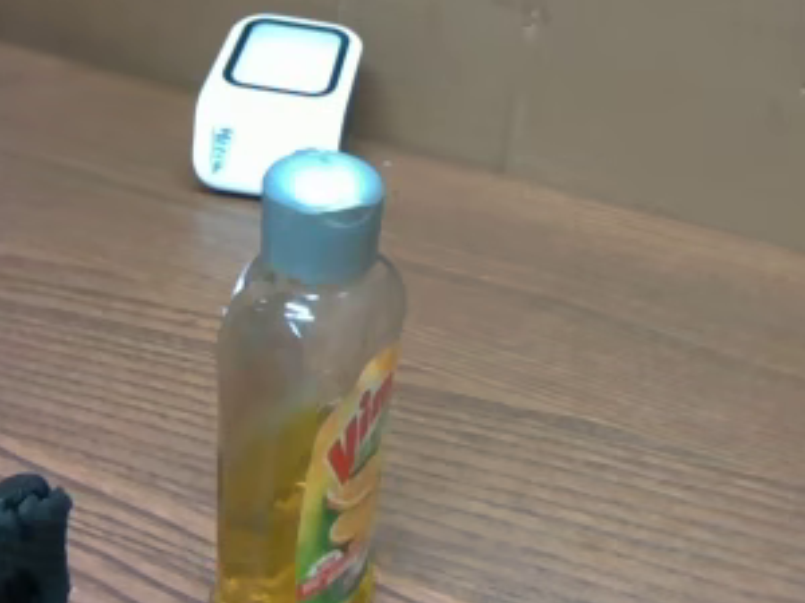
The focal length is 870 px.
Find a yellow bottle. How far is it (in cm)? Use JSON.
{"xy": [307, 347], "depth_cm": 22.2}
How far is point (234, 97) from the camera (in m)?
0.537
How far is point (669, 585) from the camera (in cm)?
33.0
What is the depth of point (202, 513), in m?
0.323
